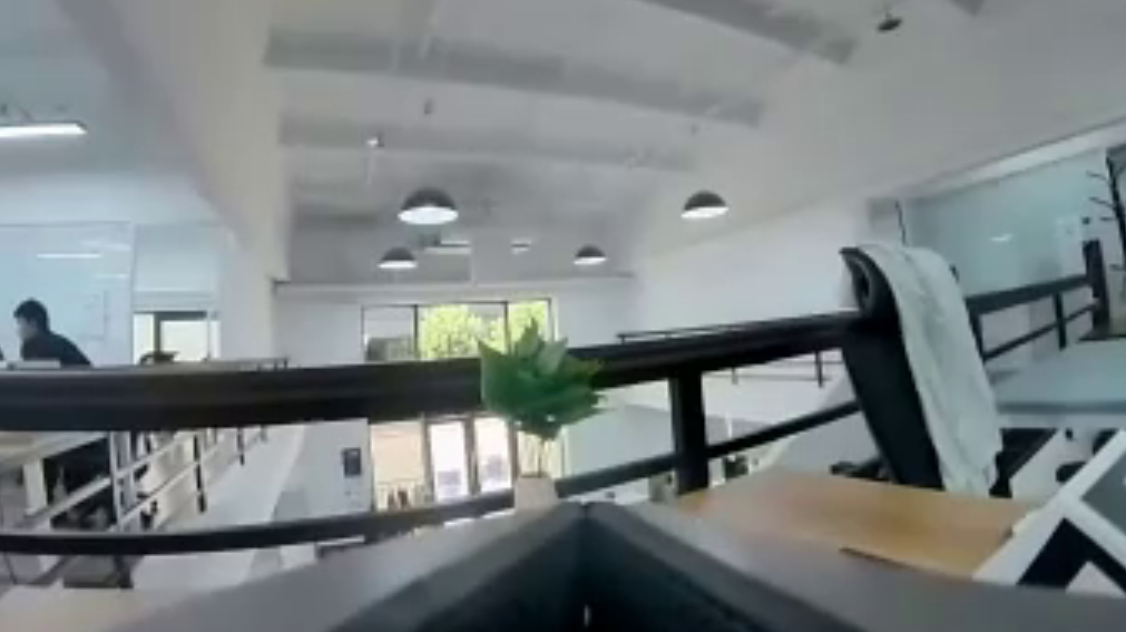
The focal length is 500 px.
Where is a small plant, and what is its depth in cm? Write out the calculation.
Location: (542, 382)
Edge pixels: (483, 347), (582, 416)
Apparent size = sqrt((582 - 483)^2 + (416 - 347)^2) = 121 px
True size ≈ 12.4 cm
Distance = focal length * true size / apparent size = 500 * 12.4 / 121 = 51.2 cm
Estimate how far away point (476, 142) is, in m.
5.828
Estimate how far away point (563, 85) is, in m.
5.057
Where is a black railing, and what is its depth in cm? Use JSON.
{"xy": [175, 389], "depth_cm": 58.7}
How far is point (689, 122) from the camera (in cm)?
602.1
